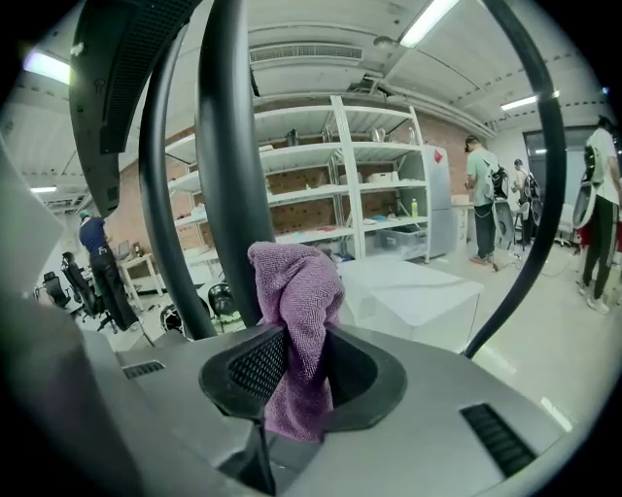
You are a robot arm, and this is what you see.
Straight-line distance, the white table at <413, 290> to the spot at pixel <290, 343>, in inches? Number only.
30.7
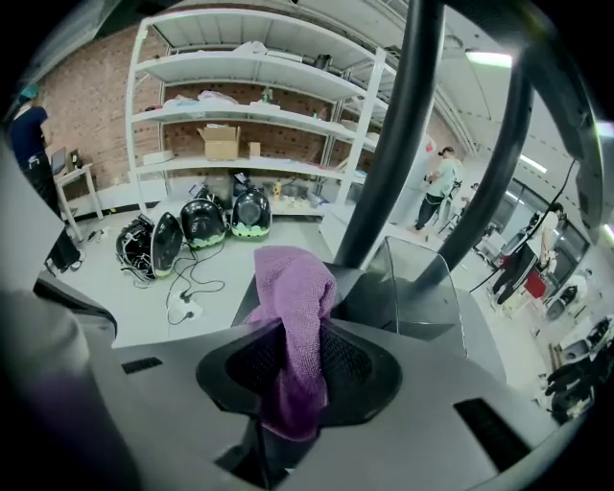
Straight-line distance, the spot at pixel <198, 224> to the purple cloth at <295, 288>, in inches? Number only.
40.7
